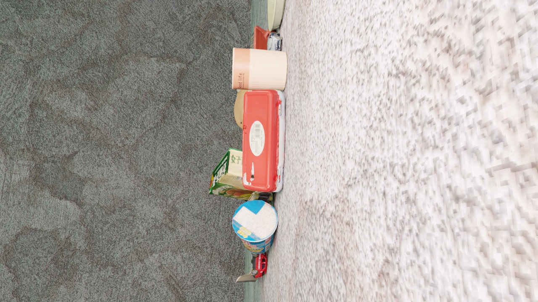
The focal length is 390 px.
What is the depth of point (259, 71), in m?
0.75
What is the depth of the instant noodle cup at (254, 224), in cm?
86.3
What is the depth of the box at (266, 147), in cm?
76.4
